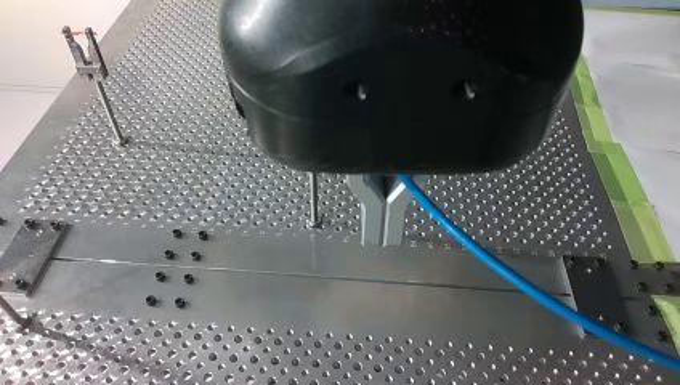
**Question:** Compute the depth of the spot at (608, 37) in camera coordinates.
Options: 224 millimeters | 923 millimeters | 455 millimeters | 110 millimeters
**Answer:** 923 millimeters

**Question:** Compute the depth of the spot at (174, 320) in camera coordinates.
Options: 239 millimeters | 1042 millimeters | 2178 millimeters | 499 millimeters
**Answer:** 499 millimeters

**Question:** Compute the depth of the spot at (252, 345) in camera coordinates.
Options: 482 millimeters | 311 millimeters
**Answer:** 482 millimeters

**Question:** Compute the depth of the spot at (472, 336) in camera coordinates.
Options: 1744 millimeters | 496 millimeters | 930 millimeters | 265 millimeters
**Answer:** 496 millimeters

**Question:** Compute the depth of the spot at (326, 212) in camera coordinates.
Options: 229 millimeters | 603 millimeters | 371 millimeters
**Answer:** 603 millimeters

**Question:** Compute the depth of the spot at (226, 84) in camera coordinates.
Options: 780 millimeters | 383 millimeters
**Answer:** 780 millimeters

